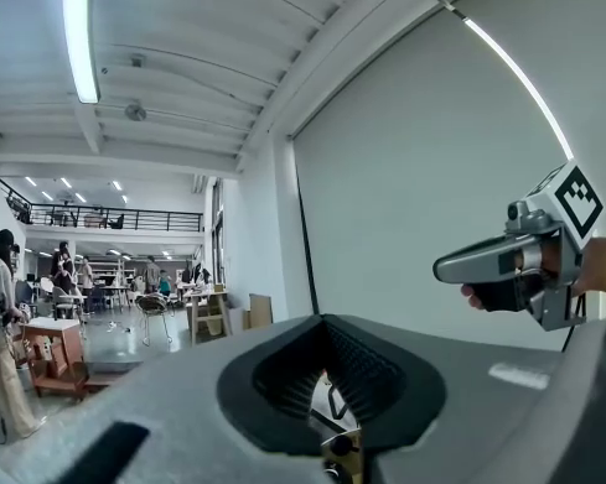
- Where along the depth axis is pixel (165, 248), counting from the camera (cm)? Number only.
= 478.0
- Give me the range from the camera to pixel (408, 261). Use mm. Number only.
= 923
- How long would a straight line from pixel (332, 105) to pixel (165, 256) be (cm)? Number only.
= 570.2
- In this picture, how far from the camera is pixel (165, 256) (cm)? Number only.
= 481.3
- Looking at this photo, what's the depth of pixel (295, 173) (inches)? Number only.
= 70.2
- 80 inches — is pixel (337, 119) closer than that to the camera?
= Yes
